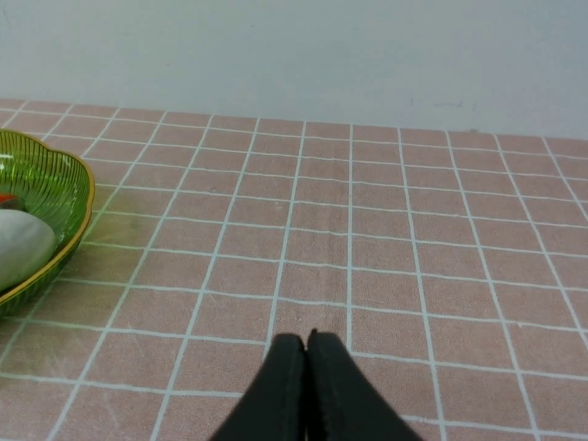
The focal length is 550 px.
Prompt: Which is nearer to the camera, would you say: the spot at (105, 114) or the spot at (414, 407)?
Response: the spot at (414, 407)

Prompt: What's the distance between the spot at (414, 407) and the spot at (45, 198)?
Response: 30.0cm

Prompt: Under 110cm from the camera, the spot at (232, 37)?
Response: yep

